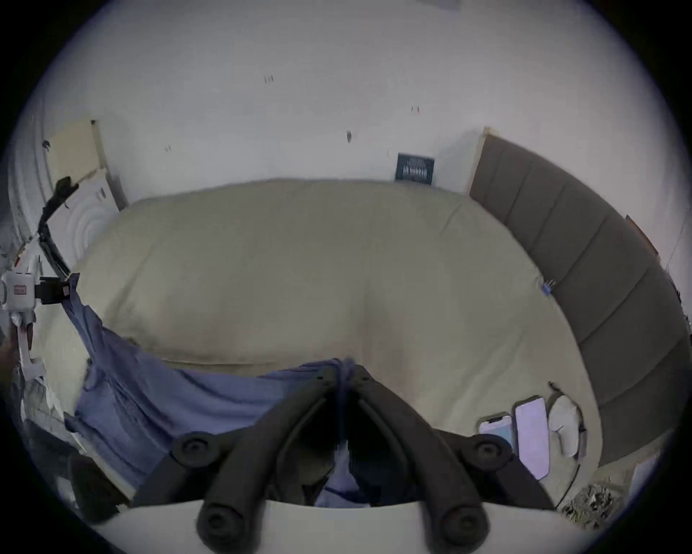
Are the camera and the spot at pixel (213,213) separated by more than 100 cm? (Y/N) N
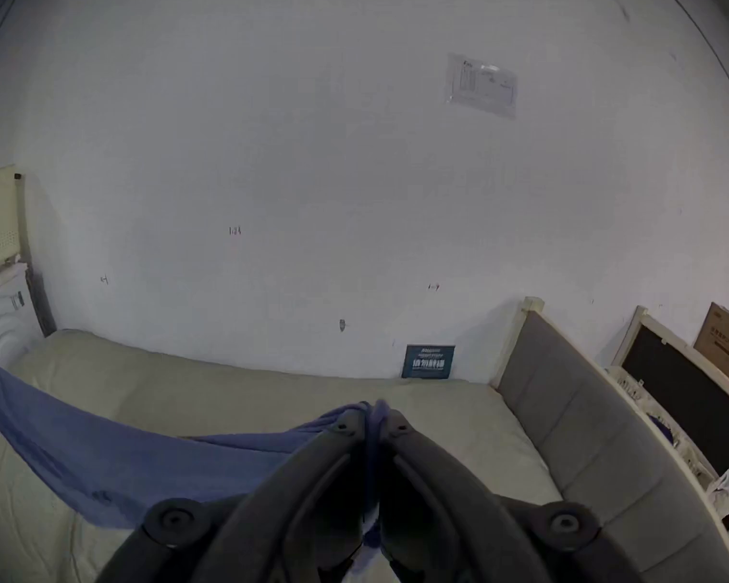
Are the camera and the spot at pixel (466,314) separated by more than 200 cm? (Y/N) N
